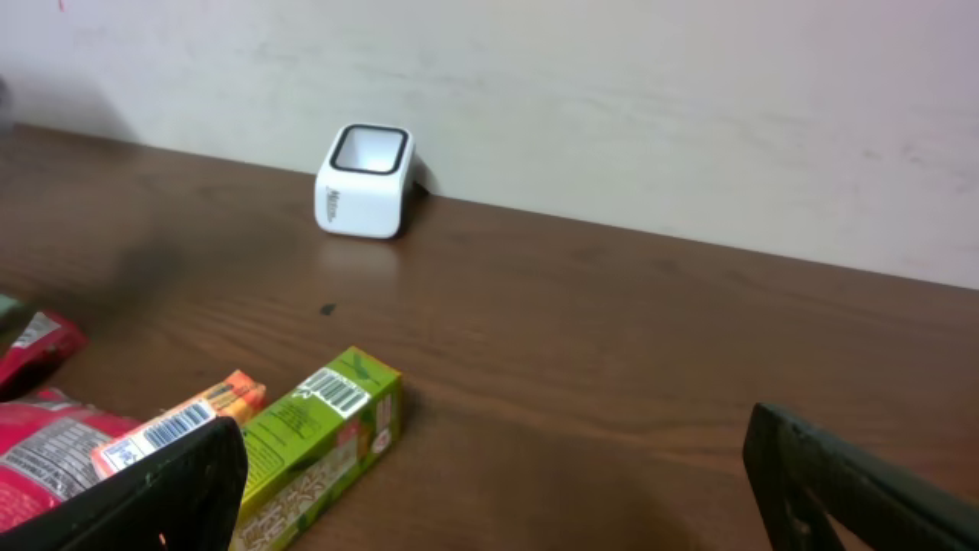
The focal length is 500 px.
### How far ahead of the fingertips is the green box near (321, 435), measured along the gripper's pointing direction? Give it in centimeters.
10 cm.

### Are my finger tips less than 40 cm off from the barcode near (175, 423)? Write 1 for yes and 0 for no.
1

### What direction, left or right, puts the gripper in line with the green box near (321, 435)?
The green box near (321, 435)? left.

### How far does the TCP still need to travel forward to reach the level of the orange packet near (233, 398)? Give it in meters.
That'd be 0.12 m.

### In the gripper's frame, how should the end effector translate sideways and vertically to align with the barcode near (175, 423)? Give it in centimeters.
In the tool frame, pointing the fingers straight at the barcode near (175, 423) calls for a shift of 14 cm left and 8 cm down.

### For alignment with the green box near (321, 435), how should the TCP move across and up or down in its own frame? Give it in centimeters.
Move the gripper 8 cm left and 9 cm down.

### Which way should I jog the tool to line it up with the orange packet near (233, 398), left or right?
Easy: left.

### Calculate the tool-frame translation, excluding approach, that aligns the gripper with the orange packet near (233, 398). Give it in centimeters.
You'd move 12 cm left and 9 cm down.

